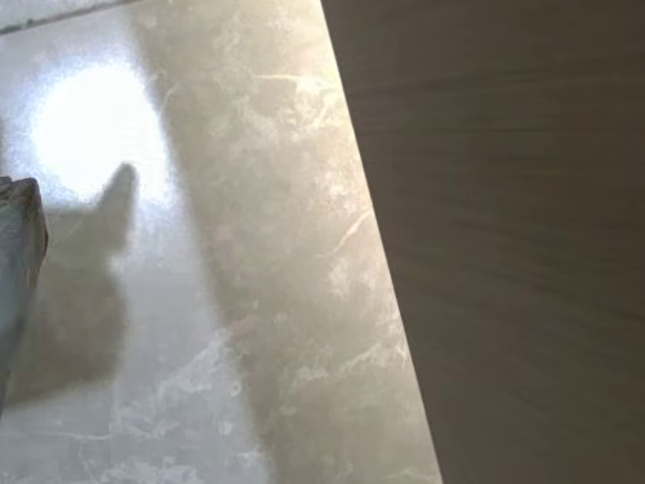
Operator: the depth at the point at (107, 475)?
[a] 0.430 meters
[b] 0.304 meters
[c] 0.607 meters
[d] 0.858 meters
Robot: c
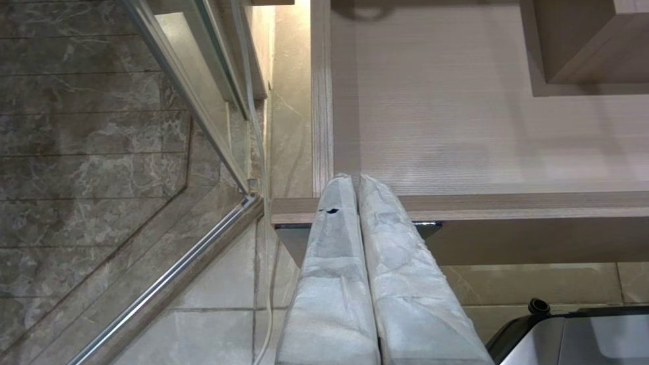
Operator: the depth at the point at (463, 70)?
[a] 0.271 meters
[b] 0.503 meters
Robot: b
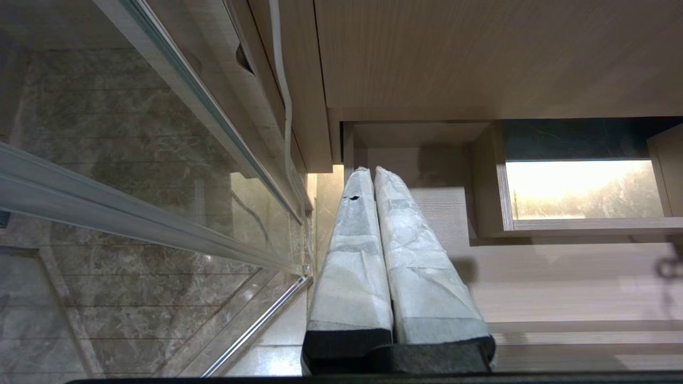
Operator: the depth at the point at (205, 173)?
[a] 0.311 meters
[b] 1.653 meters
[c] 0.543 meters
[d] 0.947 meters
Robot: a
